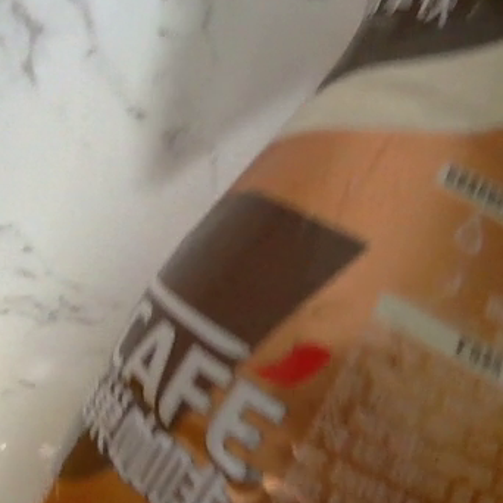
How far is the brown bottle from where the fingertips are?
About 1.4 inches.
